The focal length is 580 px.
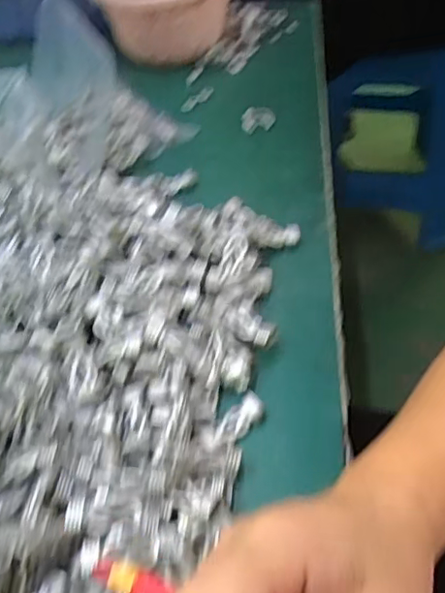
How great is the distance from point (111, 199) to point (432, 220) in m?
1.082

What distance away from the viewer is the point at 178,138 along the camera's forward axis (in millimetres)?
535

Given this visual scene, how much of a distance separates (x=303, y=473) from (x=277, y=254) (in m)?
0.163

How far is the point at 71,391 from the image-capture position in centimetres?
34.0

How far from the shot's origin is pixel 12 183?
42.3cm

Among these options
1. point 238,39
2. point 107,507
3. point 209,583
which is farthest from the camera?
point 238,39

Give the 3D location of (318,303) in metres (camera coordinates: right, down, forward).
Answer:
(0.066, 0.004, 0.400)

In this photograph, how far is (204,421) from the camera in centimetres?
33.5

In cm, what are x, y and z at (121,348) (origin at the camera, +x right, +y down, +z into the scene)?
(-6.0, 3.0, 34.0)

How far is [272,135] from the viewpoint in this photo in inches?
20.85

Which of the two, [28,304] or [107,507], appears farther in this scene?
[28,304]

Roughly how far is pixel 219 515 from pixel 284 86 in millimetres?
430

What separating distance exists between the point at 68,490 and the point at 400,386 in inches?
39.64

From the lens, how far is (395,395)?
119.4cm

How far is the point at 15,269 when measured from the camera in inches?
15.61

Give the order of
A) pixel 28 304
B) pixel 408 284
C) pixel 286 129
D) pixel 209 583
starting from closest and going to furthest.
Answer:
pixel 209 583 → pixel 28 304 → pixel 286 129 → pixel 408 284

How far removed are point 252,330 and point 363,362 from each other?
2.900 ft

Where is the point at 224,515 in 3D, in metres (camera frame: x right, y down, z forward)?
(0.001, 0.112, 0.298)

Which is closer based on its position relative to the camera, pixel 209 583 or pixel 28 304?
pixel 209 583

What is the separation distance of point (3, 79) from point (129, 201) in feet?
0.581

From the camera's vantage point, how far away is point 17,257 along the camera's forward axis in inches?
15.84

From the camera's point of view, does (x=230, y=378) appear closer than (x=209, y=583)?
No

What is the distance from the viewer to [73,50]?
1.523 ft
